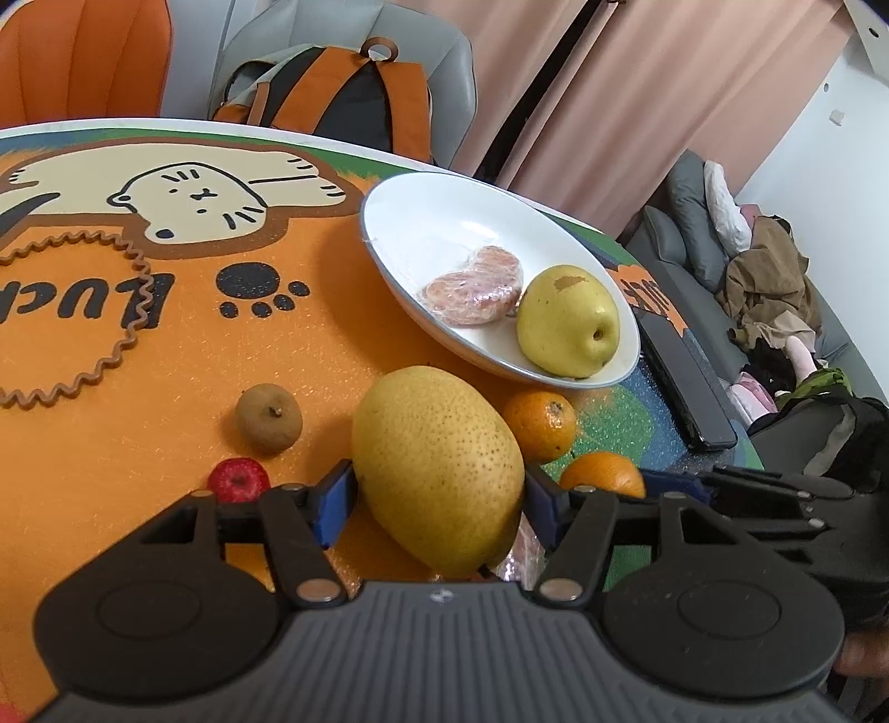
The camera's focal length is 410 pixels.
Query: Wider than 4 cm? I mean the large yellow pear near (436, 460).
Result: yes
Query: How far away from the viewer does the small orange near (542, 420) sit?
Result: 19.0 cm
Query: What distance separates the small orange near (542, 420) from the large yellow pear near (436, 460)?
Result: 8.4 cm
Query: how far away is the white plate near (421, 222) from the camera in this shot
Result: 28.3 cm
